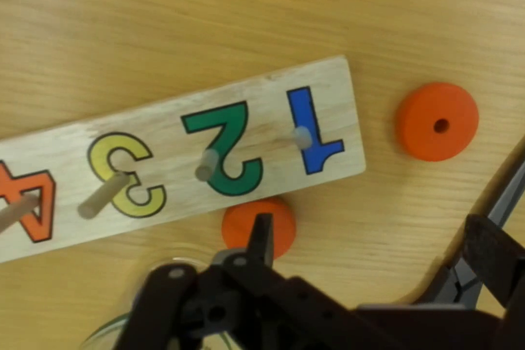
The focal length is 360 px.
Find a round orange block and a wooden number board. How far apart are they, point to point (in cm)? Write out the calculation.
Round orange block: pixel (438, 111), depth ≈ 15.7 cm
Wooden number board: pixel (239, 118), depth ≈ 15.4 cm
Gap across the image ≈ 8.7 cm
Depth gap = 15.7 - 15.4 = 0.3 cm
Straight-line distance = sqrt(gap across the image^2 + depth gap^2) = sqrt(8.7^2 + 0.3^2) = 8.7 cm
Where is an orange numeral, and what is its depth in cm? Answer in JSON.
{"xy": [8, 186], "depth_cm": 15.7}
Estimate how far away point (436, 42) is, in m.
0.155
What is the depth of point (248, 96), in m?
0.151
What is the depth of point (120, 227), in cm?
17.0
